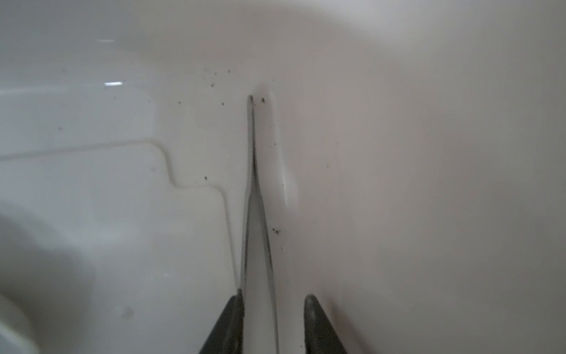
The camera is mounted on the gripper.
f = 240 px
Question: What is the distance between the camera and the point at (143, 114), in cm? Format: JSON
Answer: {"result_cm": 8.7}

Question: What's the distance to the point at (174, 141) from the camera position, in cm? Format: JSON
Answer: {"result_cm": 9.3}

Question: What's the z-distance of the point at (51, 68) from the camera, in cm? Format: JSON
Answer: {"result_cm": 7.5}

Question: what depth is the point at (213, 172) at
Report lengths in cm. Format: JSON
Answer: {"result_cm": 10.1}

